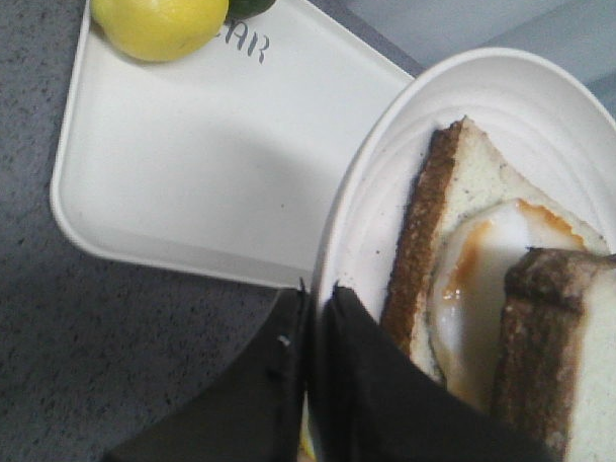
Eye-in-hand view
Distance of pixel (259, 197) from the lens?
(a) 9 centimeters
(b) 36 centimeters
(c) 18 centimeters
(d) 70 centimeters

(b) 36 centimeters

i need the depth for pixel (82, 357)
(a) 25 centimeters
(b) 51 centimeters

(a) 25 centimeters

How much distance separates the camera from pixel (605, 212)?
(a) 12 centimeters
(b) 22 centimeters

(b) 22 centimeters

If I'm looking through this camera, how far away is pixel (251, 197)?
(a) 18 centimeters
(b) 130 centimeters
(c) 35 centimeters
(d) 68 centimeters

(c) 35 centimeters

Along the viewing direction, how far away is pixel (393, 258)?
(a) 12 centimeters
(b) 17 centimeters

(b) 17 centimeters

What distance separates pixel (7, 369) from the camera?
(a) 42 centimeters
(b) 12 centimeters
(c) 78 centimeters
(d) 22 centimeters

(d) 22 centimeters

